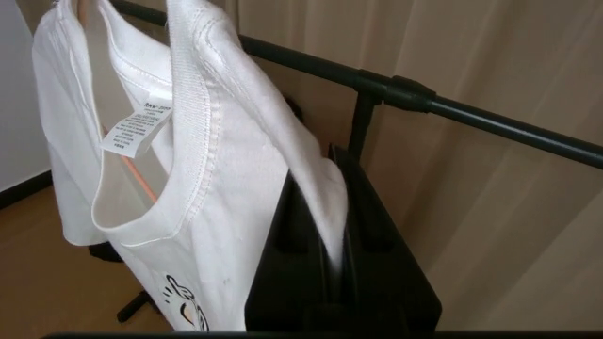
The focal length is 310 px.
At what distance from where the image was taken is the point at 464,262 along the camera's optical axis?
2.308 ft

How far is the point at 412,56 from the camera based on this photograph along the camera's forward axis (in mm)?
527

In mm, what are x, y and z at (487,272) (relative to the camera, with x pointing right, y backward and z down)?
(425, -682, 231)

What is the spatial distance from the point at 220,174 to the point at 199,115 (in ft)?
0.086

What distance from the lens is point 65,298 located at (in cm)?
118.2

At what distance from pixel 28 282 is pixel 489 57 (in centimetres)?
163.2

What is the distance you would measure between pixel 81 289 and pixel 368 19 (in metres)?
1.430

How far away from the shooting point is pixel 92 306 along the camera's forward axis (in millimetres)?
1187

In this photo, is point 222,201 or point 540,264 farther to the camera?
point 540,264

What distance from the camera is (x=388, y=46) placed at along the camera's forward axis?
54.4 cm

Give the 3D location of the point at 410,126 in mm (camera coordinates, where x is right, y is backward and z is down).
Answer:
(223, -612, -89)

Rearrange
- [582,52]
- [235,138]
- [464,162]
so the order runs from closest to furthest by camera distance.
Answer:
[235,138]
[582,52]
[464,162]

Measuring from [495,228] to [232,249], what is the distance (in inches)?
25.61

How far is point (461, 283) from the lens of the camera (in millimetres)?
740

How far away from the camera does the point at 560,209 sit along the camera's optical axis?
531 millimetres

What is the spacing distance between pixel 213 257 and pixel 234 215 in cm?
3.1

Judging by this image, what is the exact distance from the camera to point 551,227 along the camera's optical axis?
21.80 inches

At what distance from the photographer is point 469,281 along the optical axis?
0.721m

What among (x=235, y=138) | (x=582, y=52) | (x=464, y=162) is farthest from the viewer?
(x=464, y=162)

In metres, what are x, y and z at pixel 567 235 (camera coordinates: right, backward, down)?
(0.487, -0.546, 0.119)

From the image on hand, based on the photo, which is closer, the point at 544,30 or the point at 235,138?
the point at 235,138

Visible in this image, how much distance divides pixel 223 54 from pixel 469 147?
1.902 feet

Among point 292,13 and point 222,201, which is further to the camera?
point 292,13
